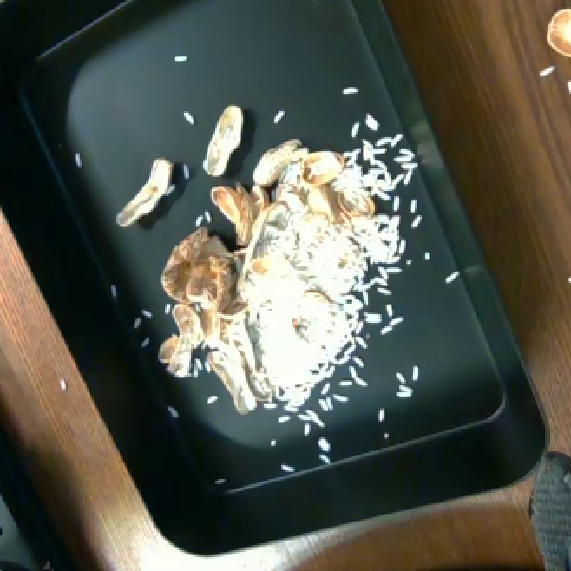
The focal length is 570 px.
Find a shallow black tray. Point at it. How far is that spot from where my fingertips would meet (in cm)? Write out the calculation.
Where the fingertips would meet: at (257, 487), depth ≈ 9.5 cm
Shallow black tray: at (66, 84), depth ≈ 27.8 cm
Forward = object depth - fingertip depth = 27.8 - 9.5 = 18.3 cm
Right of the fingertips ≈ -9.7 cm
Down from the fingertips ≈ -13.5 cm
Distance = √(forward² + right² + down²) = √(18.3² + (-9.7)² + (-13.5)²) = 24.7 cm
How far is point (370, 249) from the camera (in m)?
0.258
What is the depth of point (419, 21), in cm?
23.6
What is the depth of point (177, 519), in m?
0.286
